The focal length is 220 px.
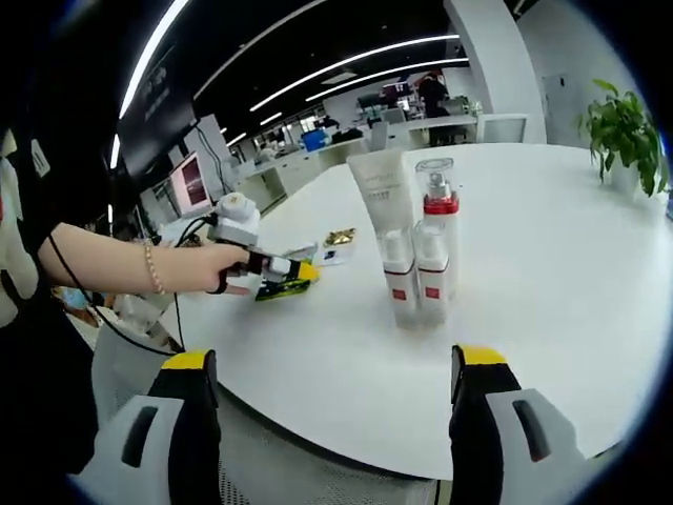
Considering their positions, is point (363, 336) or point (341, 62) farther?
point (341, 62)

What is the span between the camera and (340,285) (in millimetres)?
359

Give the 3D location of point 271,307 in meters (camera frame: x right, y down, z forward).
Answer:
(-0.107, 0.095, 0.372)

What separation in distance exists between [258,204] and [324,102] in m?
3.46

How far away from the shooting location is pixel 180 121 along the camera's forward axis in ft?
1.64

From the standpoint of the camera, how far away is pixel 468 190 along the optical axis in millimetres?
472

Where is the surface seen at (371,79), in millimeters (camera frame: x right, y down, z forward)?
(977, -4404, 4308)

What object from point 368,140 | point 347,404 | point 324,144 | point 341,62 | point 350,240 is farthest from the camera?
point 341,62

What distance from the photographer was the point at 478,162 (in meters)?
0.62

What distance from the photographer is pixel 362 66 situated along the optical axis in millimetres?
4064

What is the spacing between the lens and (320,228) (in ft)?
1.88

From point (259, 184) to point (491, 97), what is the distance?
3.85m

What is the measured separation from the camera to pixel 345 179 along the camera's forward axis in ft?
3.01

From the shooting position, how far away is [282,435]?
18.3cm

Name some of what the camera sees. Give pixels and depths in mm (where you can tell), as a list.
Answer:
- red collar [437,205]: 199 mm
- potted plant [626,132]
- white tube [382,189]: 224 mm

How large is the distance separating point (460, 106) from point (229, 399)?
443.5 centimetres

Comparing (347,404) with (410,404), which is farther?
(347,404)

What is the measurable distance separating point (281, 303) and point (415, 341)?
235 millimetres
